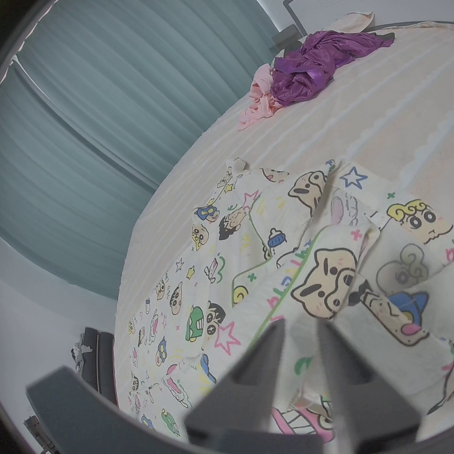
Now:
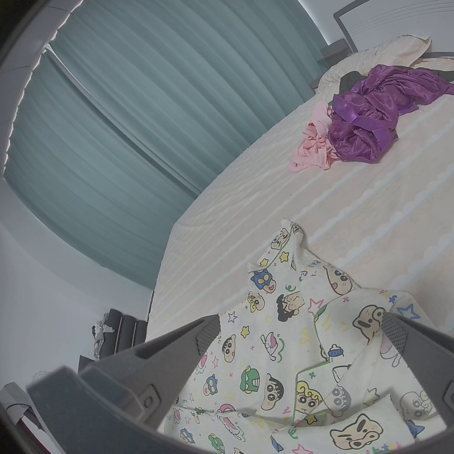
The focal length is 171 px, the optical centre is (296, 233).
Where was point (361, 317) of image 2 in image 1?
[297, 185]
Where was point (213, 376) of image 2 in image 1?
[163, 340]
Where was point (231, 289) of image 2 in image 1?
[180, 241]
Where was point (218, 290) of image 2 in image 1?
[169, 250]
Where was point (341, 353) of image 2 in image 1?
[283, 238]
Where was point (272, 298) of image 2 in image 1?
[215, 226]
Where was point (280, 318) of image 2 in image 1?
[221, 237]
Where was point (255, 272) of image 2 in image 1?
[200, 208]
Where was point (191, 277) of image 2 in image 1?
[148, 254]
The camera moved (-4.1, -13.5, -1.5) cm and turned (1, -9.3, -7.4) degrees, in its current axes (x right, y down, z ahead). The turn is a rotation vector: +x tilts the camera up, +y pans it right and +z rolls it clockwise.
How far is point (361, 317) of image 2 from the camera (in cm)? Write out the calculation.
Match in image 1: (297, 185)
Lens distortion: too large to triangulate
Depth by eye ~ 17.4 cm
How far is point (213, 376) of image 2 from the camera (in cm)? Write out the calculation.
Match in image 1: (163, 340)
Lens distortion: too large to triangulate
Depth by eye ~ 26.1 cm
